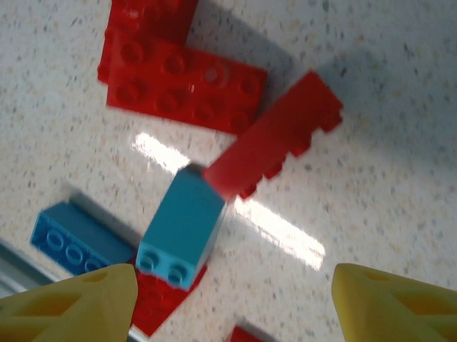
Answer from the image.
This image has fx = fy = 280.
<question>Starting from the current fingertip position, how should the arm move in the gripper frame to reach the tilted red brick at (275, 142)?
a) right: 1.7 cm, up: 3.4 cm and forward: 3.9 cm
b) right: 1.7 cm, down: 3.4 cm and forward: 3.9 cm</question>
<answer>a</answer>
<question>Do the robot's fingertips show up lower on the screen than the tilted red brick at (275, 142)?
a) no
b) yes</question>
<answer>b</answer>
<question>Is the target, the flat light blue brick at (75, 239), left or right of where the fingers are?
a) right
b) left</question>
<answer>b</answer>
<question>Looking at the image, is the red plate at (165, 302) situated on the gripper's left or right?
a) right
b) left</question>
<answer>b</answer>
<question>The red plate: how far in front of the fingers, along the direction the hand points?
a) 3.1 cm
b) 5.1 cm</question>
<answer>b</answer>
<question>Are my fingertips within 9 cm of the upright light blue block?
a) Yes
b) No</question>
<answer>a</answer>
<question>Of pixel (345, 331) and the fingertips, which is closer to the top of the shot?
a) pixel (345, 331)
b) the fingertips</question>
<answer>b</answer>
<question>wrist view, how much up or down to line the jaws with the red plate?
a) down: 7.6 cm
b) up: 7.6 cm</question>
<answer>a</answer>
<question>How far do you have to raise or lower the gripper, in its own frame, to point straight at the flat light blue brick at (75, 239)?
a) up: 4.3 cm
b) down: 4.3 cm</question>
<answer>b</answer>
